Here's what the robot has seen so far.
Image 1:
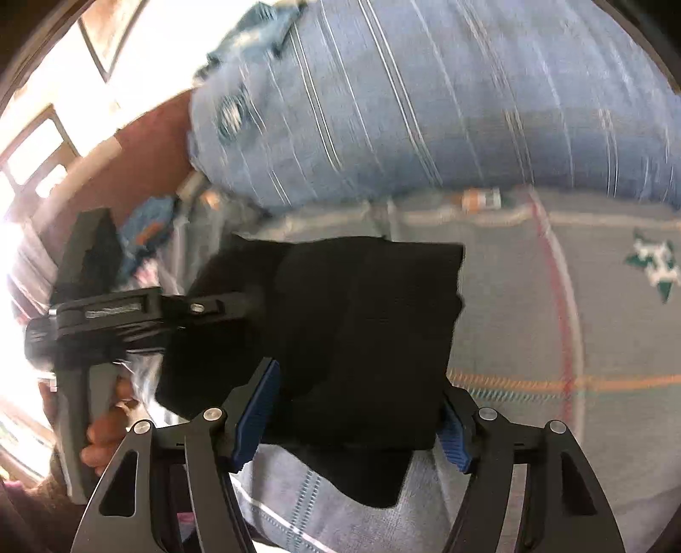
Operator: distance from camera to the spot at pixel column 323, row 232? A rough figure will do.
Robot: 39 cm
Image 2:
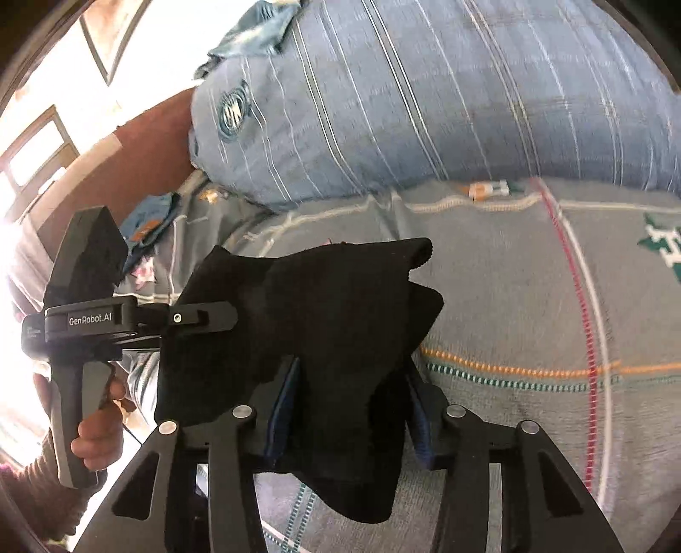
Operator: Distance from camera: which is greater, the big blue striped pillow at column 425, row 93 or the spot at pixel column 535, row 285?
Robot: the big blue striped pillow at column 425, row 93
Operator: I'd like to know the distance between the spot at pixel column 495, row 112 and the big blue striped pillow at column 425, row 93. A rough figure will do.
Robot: 10 cm
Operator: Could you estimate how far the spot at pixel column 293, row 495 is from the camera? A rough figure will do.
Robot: 11 cm
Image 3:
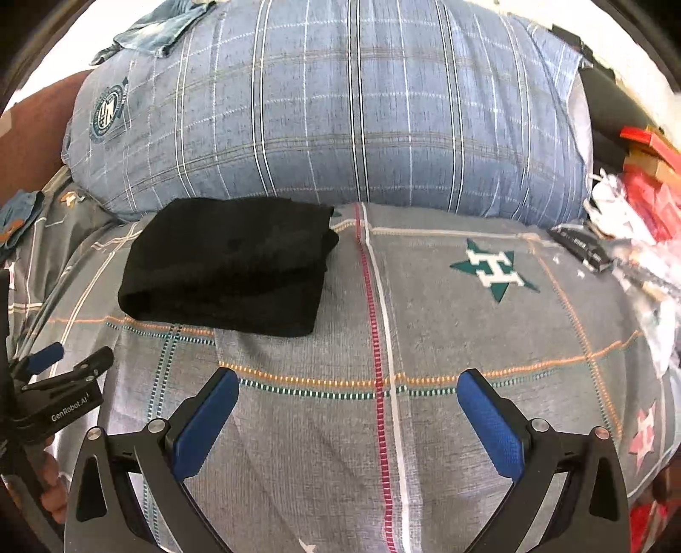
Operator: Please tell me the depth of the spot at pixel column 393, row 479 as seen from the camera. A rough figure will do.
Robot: 12 cm
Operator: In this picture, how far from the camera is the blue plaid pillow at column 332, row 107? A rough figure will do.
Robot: 31 cm
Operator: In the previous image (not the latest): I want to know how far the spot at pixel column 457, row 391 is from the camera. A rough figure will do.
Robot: 13 cm
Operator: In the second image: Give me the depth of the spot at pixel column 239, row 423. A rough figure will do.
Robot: 7 cm
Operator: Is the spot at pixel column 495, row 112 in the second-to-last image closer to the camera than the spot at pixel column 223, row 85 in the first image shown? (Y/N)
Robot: Y
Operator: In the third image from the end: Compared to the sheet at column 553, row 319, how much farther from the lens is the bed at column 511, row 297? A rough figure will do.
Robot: 3 cm
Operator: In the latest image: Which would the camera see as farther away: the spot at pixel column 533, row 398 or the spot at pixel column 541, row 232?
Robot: the spot at pixel column 541, row 232
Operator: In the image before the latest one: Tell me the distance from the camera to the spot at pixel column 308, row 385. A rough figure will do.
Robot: 10 cm
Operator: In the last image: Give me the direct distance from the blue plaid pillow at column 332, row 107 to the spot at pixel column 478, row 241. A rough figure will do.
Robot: 28 cm
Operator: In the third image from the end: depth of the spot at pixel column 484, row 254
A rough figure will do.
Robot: 23 cm
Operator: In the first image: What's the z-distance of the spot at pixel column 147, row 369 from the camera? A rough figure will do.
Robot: 36 cm
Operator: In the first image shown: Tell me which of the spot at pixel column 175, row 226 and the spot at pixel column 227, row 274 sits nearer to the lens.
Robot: the spot at pixel column 227, row 274
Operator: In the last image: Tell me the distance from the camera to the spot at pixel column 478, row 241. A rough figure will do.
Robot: 29 cm
